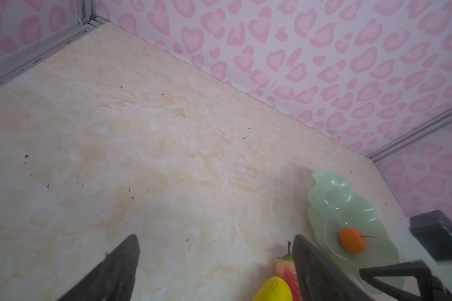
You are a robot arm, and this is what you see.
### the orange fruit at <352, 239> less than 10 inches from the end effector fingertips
No.

